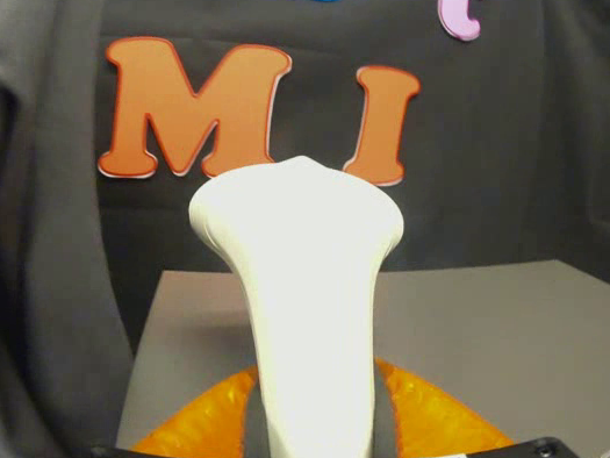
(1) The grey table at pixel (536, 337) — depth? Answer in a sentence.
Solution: Along the camera's viewing axis, the grey table at pixel (536, 337) is 0.293 m out.
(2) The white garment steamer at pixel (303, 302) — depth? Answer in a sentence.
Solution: Along the camera's viewing axis, the white garment steamer at pixel (303, 302) is 0.119 m out.
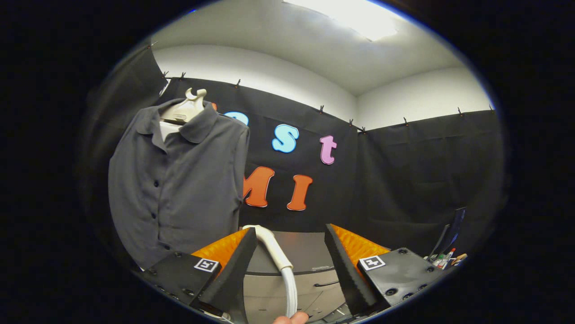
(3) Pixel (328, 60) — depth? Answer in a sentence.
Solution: Along the camera's viewing axis, pixel (328, 60) is 1.738 m out.
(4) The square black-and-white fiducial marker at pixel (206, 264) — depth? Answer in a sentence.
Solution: Along the camera's viewing axis, the square black-and-white fiducial marker at pixel (206, 264) is 0.058 m out.
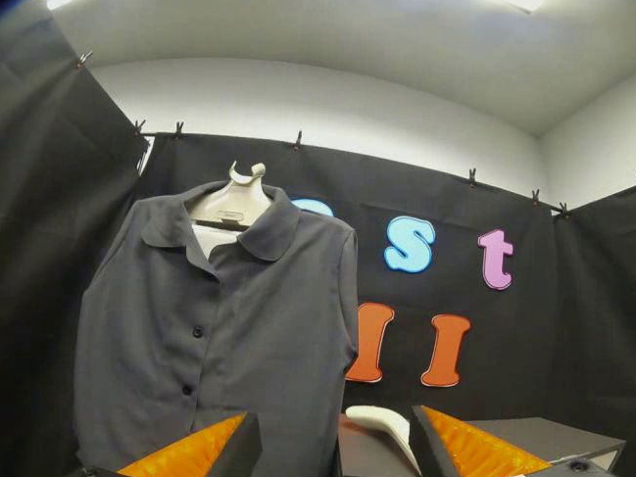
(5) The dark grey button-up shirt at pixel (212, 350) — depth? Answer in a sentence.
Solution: Along the camera's viewing axis, the dark grey button-up shirt at pixel (212, 350) is 0.402 m out.
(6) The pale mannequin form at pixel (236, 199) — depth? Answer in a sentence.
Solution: Along the camera's viewing axis, the pale mannequin form at pixel (236, 199) is 0.549 m out.
